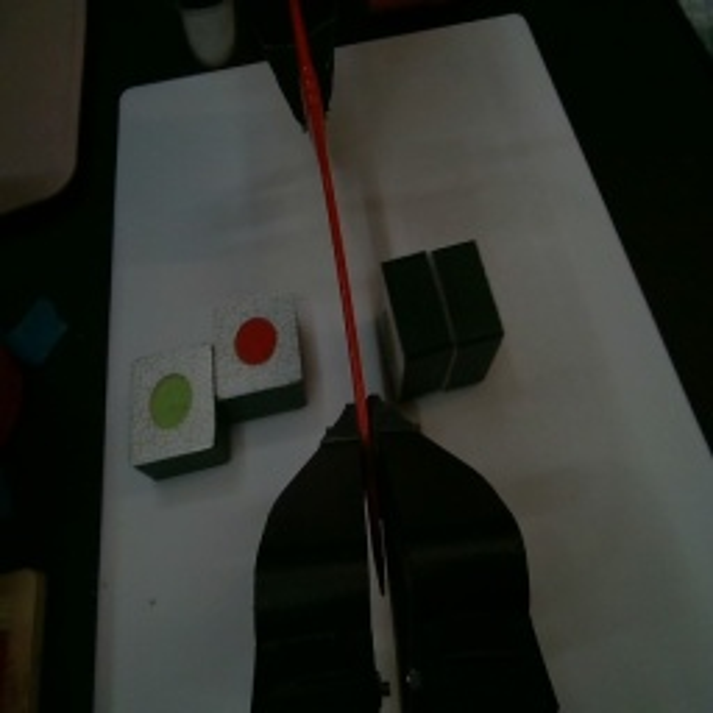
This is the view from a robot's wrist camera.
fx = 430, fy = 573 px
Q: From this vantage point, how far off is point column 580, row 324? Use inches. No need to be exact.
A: 9 inches
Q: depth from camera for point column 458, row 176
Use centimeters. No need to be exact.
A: 25 centimeters
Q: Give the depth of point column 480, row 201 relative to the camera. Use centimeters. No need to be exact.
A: 24 centimeters
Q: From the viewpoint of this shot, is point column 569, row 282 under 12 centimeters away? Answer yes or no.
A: no
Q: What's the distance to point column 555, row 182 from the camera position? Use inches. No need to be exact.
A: 10 inches
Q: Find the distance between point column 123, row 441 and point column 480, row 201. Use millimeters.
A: 207 millimeters
